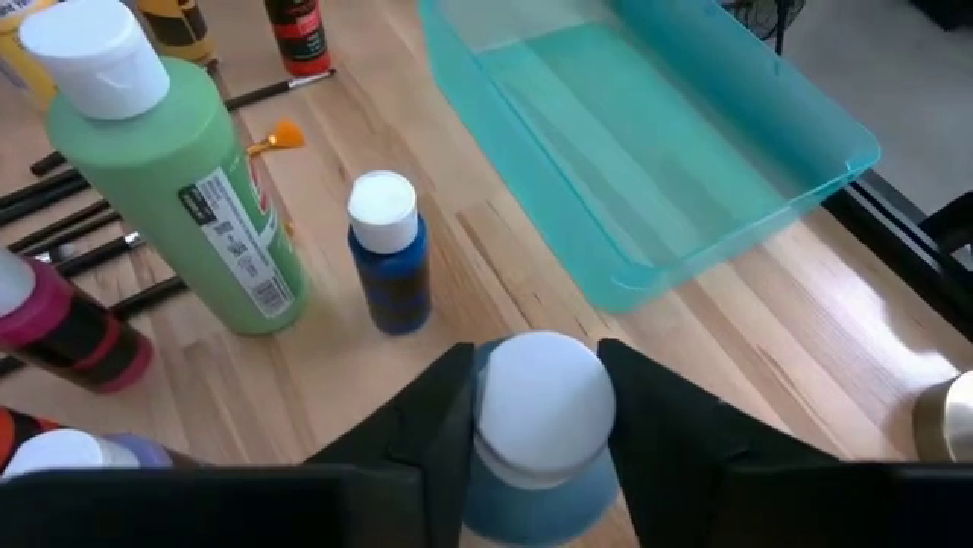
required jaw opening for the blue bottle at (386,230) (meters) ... 0.030
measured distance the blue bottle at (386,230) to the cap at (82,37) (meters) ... 0.100
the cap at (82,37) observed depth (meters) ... 0.128
